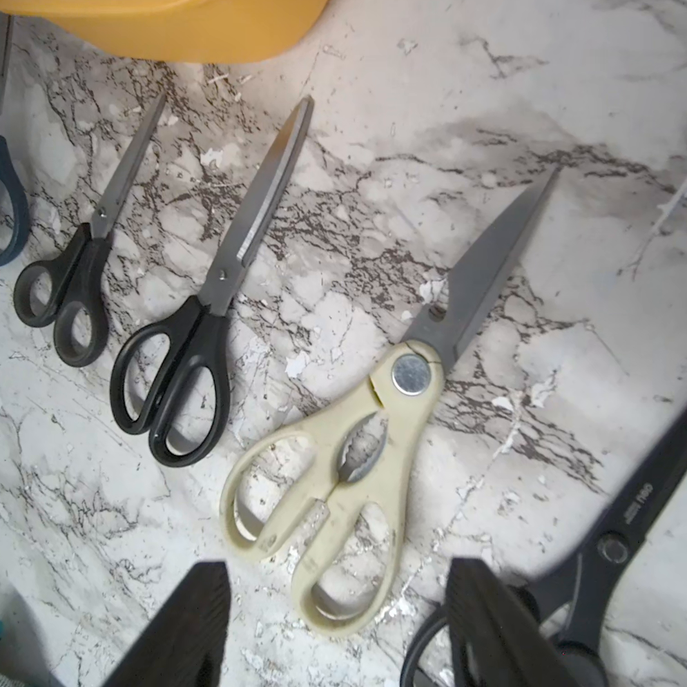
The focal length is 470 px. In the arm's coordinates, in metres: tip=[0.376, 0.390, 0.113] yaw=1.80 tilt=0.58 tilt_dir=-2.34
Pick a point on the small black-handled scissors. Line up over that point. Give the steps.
Small black-handled scissors: pixel (74, 271)
Spot straight below the gripper: (400, 475)
Offset right in the picture ≈ -0.168 m
Offset up in the picture ≈ 0.079 m
Picture right, in the arm's axes = (cos(yaw), sin(yaw)) = (cos(1.80), sin(1.80)) = (-0.227, 0.974)
Picture up, in the arm's axes = (-sin(yaw), cos(yaw)) = (-0.974, -0.227)
Move = offset right * picture right + offset up * picture up = -0.168 * (-0.227, 0.974) + 0.079 * (-0.974, -0.227) = (-0.039, -0.182) m
New position = tip + move = (0.376, 0.390) + (-0.039, -0.182) = (0.337, 0.208) m
Length of the move = sqrt((-0.039)^2 + (-0.182)^2) = 0.186 m
Lined up to begin with (within 0.02 m)? 0.186 >= 0.02, so no
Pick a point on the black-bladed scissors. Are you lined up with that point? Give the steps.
Black-bladed scissors: pixel (194, 329)
Spot straight below the gripper: (400, 475)
Offset right in the picture ≈ -0.095 m
Offset up in the picture ≈ 0.052 m
Picture right, in the arm's axes = (cos(yaw), sin(yaw)) = (cos(1.80), sin(1.80)) = (-0.227, 0.974)
Picture up, in the arm's axes = (-sin(yaw), cos(yaw)) = (-0.974, -0.227)
Move = offset right * picture right + offset up * picture up = -0.095 * (-0.227, 0.974) + 0.052 * (-0.974, -0.227) = (-0.029, -0.104) m
New position = tip + move = (0.376, 0.390) + (-0.029, -0.104) = (0.347, 0.286) m
Length of the move = sqrt((-0.029)^2 + (-0.104)^2) = 0.108 m
Lined up (within 0.02 m)? 0.108 >= 0.02, so no
